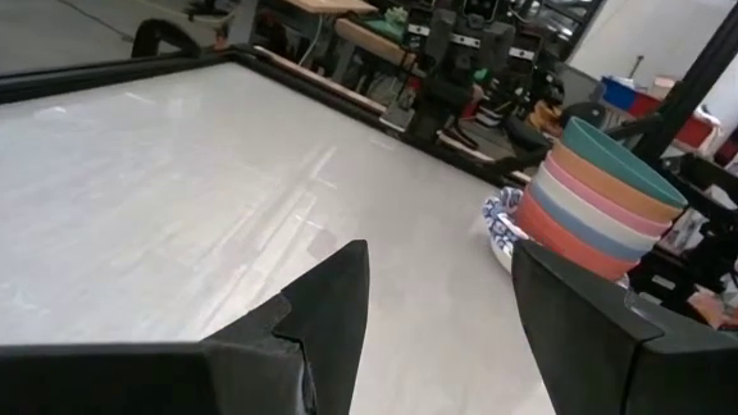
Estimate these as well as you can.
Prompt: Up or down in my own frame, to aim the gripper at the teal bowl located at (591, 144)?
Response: Down

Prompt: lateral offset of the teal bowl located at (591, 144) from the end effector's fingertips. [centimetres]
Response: Right 19.5 centimetres

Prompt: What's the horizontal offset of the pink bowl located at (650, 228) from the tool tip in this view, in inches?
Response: Right 9.8 inches

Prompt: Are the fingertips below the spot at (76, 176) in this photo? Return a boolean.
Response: True

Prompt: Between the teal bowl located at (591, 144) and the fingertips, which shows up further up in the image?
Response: The teal bowl located at (591, 144)

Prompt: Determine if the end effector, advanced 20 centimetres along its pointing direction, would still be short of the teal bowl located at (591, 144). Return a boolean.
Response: True

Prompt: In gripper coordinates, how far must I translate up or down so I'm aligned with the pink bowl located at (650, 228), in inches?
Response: Down 5.3 inches

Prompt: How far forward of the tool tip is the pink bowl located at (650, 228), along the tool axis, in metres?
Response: 0.297 metres

